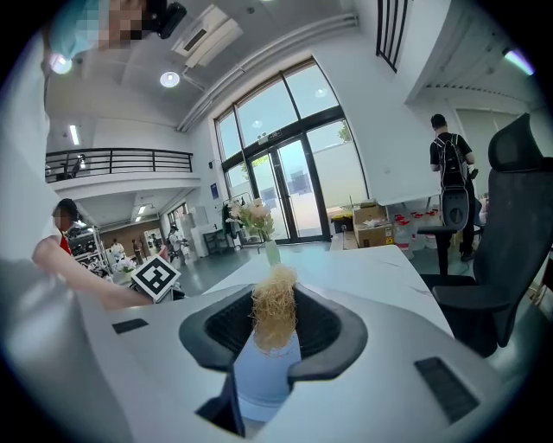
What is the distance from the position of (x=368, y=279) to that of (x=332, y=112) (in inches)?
121.45

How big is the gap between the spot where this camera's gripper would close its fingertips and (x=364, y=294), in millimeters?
313

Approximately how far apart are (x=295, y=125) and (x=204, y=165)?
2914mm

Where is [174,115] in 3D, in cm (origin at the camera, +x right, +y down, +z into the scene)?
(-346.0, -357.7, 310.6)

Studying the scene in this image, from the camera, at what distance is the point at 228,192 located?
369.5 centimetres

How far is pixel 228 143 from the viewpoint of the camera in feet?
11.329

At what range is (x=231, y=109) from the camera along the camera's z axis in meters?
3.213

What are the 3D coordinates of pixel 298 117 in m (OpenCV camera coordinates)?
(0.533, -2.252, 2.434)

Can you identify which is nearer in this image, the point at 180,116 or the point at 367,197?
the point at 367,197

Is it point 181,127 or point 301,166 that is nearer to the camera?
point 301,166

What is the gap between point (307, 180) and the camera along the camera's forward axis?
8.730ft

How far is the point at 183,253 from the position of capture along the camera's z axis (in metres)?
4.236

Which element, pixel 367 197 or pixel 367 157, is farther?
pixel 367 197

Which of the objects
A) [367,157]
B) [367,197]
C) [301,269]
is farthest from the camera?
[367,197]

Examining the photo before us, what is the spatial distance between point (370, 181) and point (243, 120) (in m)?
3.497

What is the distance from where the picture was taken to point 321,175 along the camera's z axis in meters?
2.522

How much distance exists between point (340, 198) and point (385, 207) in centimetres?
100.6

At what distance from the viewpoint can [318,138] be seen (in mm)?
2413

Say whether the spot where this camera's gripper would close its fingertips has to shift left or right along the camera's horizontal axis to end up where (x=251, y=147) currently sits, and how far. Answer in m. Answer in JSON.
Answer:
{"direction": "left", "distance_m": 0.589}

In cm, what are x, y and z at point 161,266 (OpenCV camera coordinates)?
(-20.2, 8.5, 18.1)

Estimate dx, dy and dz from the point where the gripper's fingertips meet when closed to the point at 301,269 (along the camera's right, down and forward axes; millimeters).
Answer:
(111, 144, 379)

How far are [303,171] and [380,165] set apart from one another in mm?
1478

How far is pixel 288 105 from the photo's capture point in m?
2.482

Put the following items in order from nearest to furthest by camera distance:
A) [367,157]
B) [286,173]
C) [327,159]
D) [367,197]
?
[367,157] → [367,197] → [327,159] → [286,173]

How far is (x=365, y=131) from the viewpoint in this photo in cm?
171.6

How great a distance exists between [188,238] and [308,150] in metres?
4.666

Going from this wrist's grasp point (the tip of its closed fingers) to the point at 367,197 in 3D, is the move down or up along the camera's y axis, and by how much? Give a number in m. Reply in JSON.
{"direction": "up", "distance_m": 0.461}
